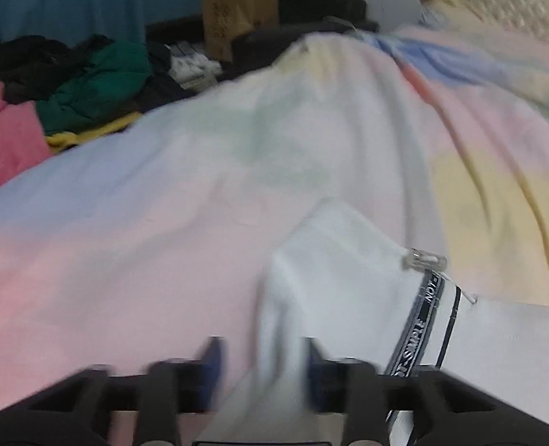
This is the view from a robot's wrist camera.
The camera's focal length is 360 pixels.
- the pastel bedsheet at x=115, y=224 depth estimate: 9.5 inches
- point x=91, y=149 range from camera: 12.7 inches
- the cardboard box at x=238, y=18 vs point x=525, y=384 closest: point x=525, y=384
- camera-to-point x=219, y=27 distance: 54.2 inches
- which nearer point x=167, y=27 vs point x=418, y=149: point x=418, y=149
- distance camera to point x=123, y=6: 50.6 inches
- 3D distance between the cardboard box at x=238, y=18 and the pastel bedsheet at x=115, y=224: 53.9 inches
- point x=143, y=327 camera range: 7.1 inches
